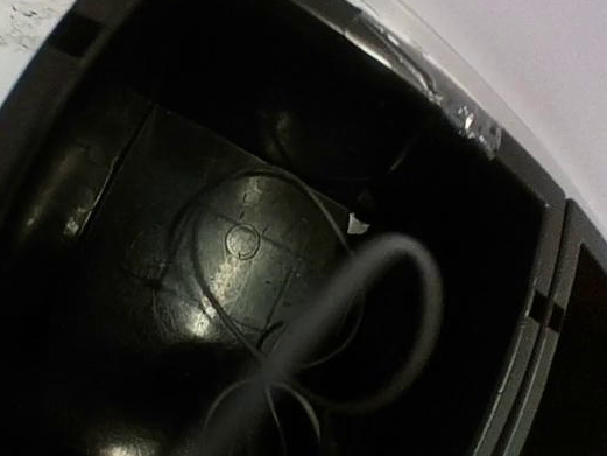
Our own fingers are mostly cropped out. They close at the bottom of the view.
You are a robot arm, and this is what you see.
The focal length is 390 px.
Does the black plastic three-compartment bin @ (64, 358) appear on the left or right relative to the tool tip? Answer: Left, that's it.
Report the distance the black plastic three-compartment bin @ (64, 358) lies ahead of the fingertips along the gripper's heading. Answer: 2.0 cm along the approach axis.
